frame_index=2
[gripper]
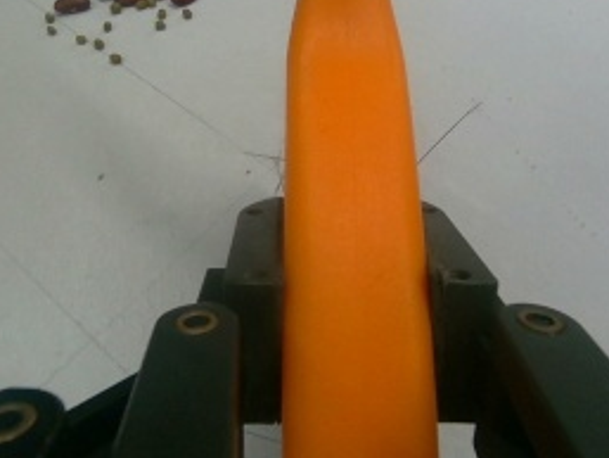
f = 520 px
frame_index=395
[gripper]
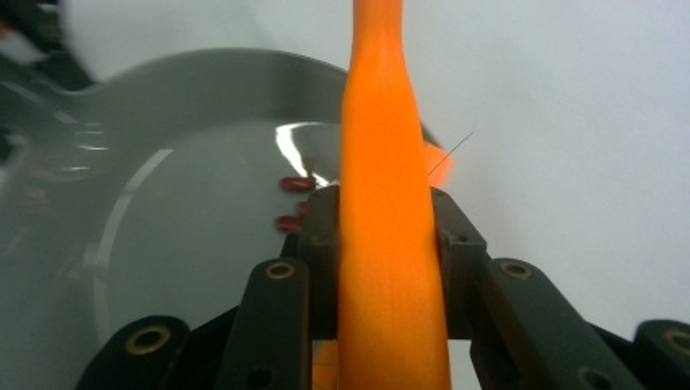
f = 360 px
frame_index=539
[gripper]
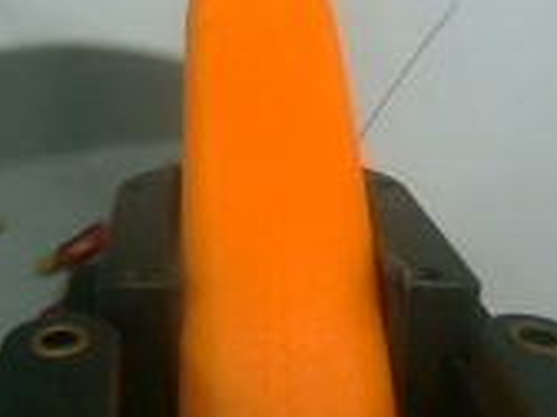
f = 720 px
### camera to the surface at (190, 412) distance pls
~7.6 cm

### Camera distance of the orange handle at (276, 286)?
~8.3 cm

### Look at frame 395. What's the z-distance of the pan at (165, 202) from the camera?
~17.3 cm

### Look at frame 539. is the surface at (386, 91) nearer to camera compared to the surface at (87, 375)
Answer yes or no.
no

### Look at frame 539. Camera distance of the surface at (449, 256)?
~8.5 cm

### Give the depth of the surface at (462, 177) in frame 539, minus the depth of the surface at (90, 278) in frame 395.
6.2 cm

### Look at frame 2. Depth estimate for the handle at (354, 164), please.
~9.0 cm

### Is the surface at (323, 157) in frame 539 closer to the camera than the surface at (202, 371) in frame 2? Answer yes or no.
no

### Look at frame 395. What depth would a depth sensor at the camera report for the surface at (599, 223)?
~16.4 cm

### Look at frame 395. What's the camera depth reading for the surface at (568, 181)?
~17.4 cm

